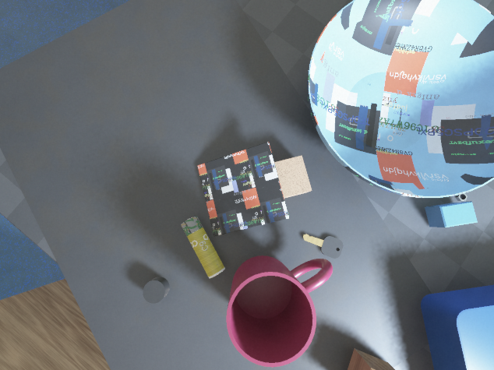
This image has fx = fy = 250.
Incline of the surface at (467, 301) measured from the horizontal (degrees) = 90 deg
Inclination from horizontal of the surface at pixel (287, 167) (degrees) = 0 deg
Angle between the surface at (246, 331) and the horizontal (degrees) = 90 deg
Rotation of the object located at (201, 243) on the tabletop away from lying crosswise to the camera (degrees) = 60 deg
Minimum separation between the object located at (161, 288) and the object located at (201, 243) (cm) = 4.6 cm
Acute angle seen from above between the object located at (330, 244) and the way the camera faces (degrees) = 73 deg
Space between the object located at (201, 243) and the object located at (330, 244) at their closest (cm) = 9.9 cm
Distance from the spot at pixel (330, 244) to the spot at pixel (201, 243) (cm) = 15.2 cm
